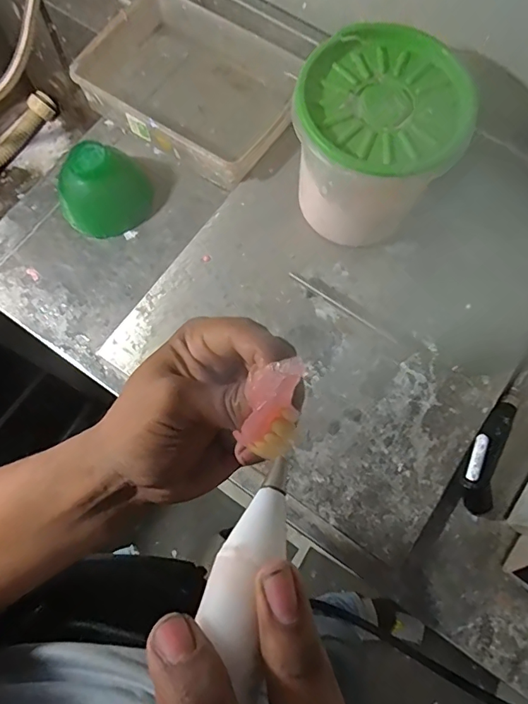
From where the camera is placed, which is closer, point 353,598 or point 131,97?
point 131,97

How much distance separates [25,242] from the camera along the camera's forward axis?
621 mm

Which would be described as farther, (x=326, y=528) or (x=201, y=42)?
(x=201, y=42)

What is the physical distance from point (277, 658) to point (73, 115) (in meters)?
1.157

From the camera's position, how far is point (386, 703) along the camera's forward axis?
4.040ft

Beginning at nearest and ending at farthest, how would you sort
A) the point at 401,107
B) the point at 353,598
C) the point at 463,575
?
the point at 401,107
the point at 463,575
the point at 353,598

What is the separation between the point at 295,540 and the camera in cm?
130.6

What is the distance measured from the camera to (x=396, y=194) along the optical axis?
0.556m

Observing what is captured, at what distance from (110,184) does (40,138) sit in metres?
0.558

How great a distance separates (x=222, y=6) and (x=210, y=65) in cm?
7.2

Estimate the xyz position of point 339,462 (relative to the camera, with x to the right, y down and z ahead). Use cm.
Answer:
(8.5, 12.4, 53.0)

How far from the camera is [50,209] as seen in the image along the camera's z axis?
0.638 metres

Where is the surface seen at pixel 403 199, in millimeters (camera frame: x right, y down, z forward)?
(166, -181, 557)

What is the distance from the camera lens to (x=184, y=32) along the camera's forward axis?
666 mm

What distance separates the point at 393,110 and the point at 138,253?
0.351 m

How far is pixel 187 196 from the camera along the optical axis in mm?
635

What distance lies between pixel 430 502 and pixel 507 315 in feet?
0.763

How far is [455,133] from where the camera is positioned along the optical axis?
0.457 metres

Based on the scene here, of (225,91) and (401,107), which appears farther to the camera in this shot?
(225,91)

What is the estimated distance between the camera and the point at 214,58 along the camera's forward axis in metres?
0.664

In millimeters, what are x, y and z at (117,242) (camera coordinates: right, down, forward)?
(-196, -146, 626)

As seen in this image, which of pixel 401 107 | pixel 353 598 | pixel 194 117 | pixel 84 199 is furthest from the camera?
pixel 353 598

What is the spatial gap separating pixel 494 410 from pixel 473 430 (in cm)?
3.6
